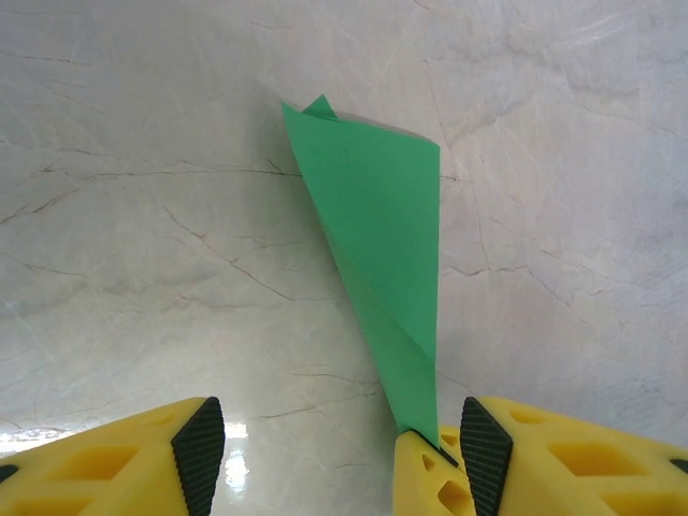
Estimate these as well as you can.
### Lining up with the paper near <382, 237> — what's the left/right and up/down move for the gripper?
Right: 1.8 cm, then up: 0.1 cm

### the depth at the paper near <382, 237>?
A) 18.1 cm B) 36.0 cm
A

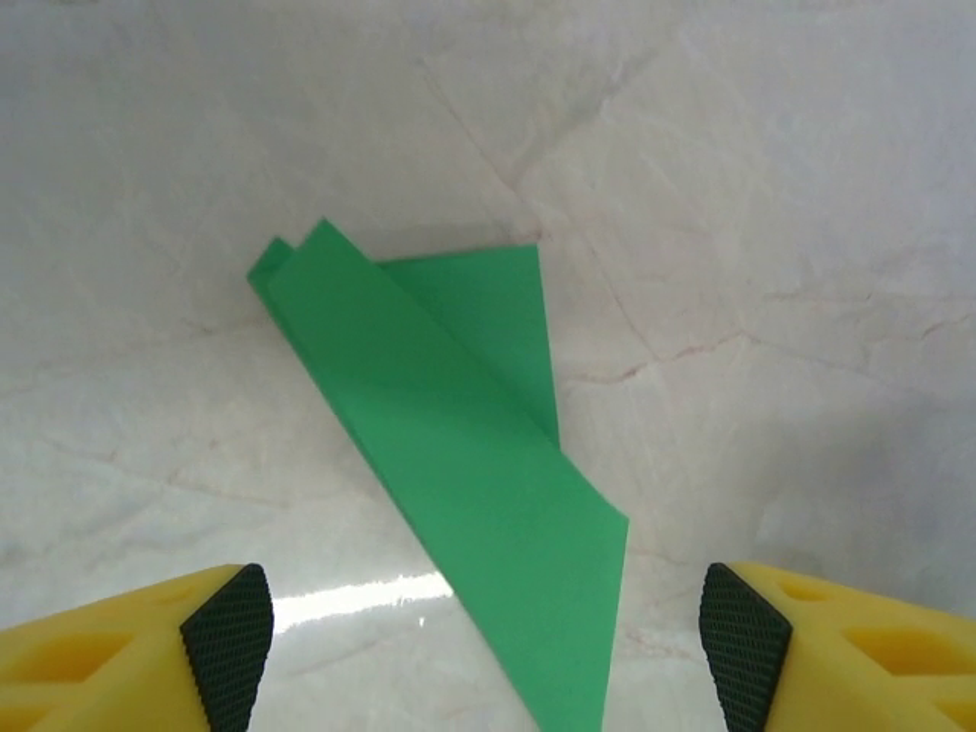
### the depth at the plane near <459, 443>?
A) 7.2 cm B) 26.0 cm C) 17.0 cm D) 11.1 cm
C

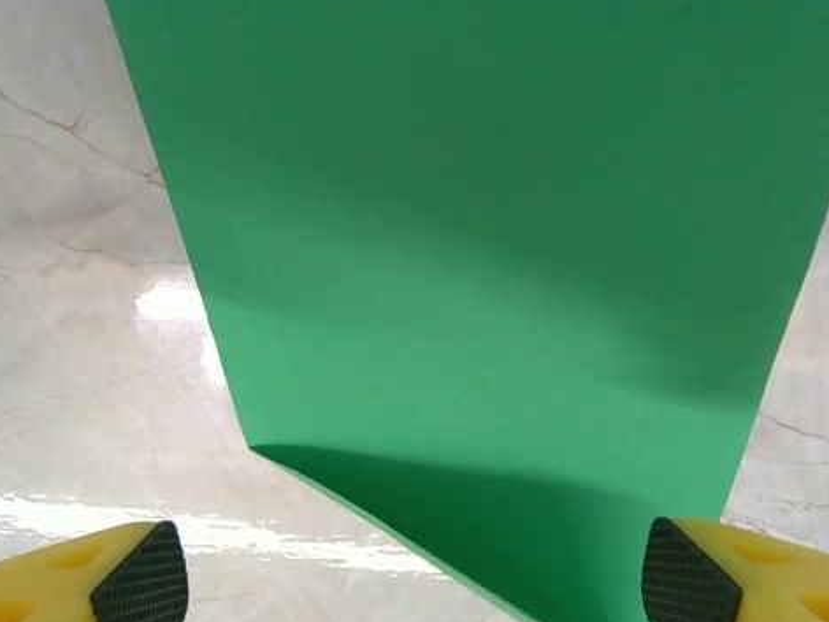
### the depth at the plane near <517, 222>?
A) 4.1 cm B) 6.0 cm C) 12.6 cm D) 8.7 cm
C

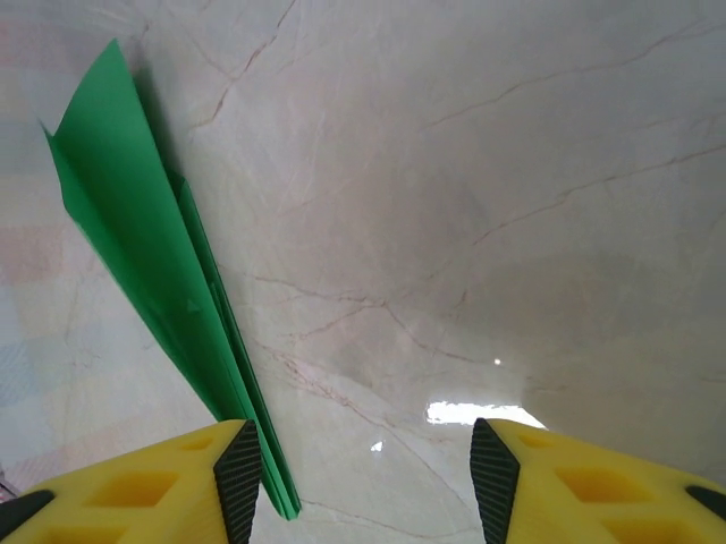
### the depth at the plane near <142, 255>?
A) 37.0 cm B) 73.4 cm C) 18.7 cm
C

